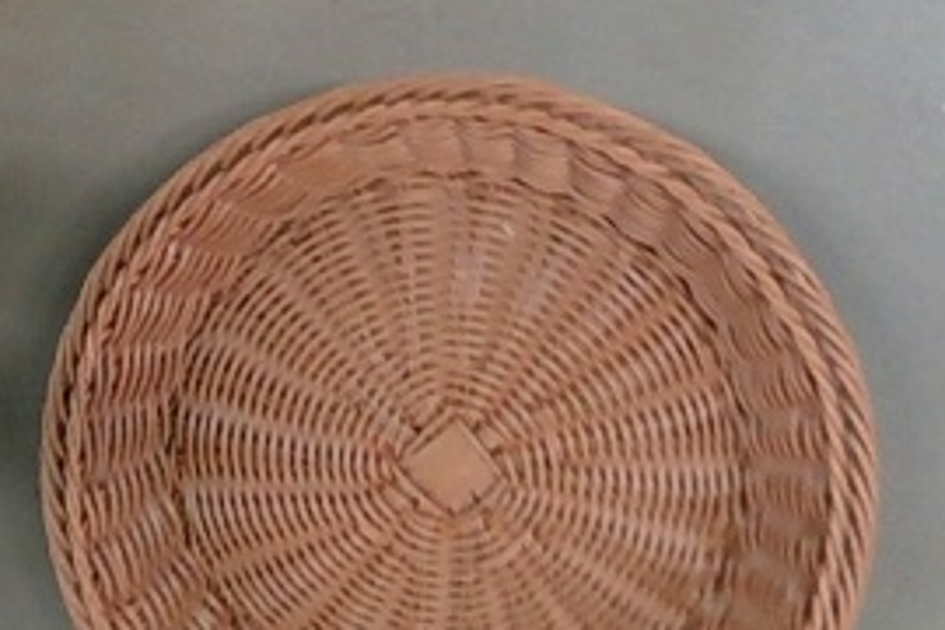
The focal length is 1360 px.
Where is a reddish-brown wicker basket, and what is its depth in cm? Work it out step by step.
Pixel: (460, 446)
Edges: (43, 476), (873, 476)
Size in pixels = 873 - 43 = 830 px
Physical size ≈ 29.1 cm
Depth = focal length · physical size / size in pixels = 1360 · 29.1 / 830 = 47.7 cm
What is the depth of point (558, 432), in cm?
51.0
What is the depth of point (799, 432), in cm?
47.0
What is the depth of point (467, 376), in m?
0.511
